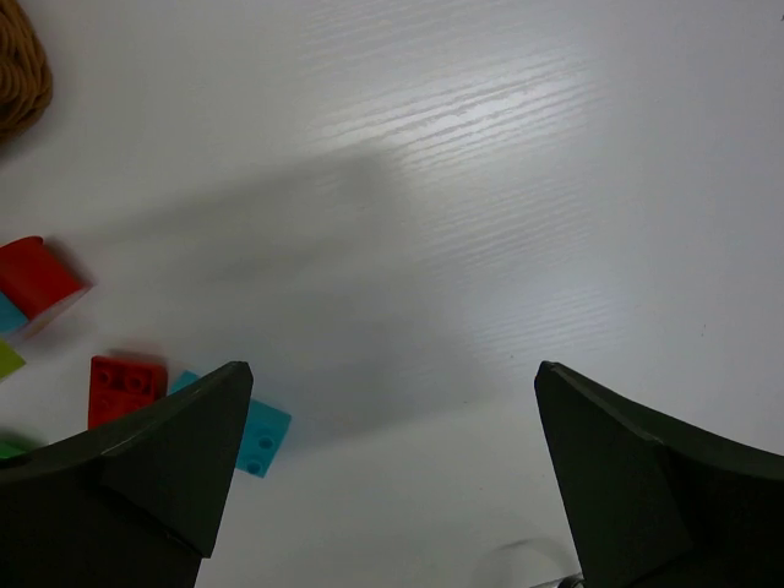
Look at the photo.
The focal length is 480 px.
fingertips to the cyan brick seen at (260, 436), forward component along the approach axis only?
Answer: 3.3 cm along the approach axis.
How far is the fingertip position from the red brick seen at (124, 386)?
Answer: It's 16.8 cm.
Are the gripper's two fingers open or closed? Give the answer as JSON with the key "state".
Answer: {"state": "open"}
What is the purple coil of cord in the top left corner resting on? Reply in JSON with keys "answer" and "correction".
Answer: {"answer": "a pale tabletop", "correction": "the cord is brown, not purple"}
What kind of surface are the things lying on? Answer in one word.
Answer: Table
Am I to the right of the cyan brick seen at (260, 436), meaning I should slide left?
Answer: yes
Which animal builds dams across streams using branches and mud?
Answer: The beaver
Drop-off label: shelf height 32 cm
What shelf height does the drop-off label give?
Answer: The label gives a shelf height of 32 cm.
